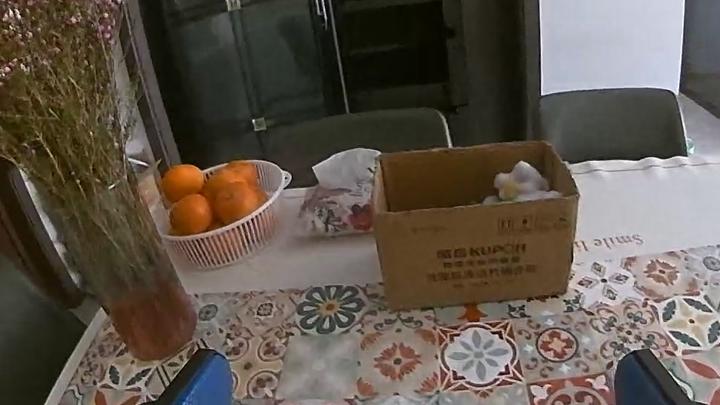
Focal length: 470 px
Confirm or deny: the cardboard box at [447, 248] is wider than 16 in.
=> Nope.
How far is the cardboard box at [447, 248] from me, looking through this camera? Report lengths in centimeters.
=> The z-distance from the camera to the cardboard box at [447, 248] is 52.3 cm.
